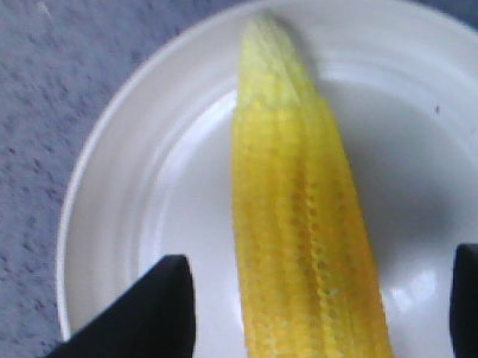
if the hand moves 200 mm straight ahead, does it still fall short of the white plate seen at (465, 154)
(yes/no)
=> no
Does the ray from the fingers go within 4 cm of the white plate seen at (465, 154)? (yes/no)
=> no
